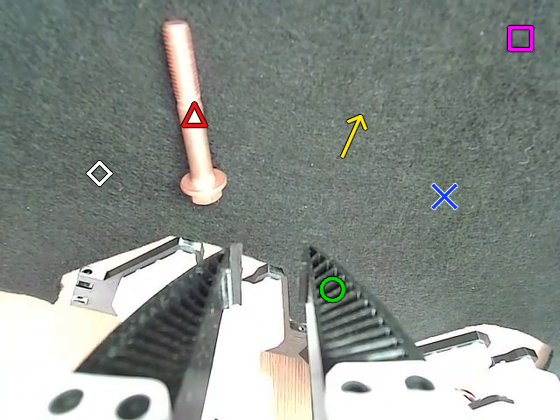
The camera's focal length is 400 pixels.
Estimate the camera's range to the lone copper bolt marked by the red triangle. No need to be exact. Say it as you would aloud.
Fifteen centimetres

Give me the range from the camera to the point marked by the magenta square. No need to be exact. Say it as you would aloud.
Thirteen centimetres

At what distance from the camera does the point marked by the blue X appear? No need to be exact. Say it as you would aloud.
Eighteen centimetres

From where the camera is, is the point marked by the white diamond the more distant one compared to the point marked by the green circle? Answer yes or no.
Yes

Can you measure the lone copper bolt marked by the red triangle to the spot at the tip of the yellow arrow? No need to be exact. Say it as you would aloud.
Seven centimetres

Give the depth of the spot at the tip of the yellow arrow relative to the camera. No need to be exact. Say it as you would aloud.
Sixteen centimetres

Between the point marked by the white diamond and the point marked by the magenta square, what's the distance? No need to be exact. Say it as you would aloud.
Eighteen centimetres

